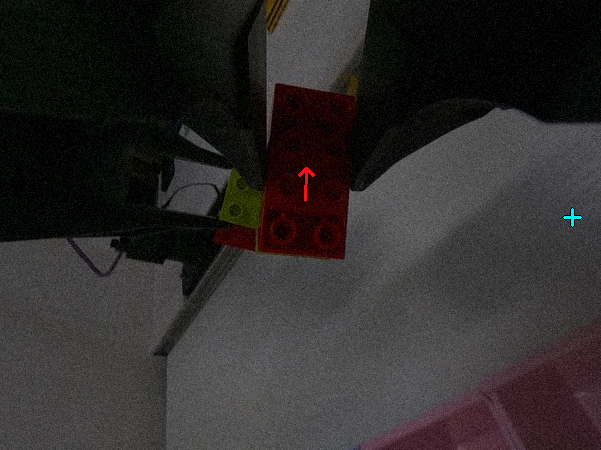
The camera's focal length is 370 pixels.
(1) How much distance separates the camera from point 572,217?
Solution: 19.6 centimeters
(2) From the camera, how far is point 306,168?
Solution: 13.5 centimeters
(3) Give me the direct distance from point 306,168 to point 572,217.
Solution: 15.8 centimeters
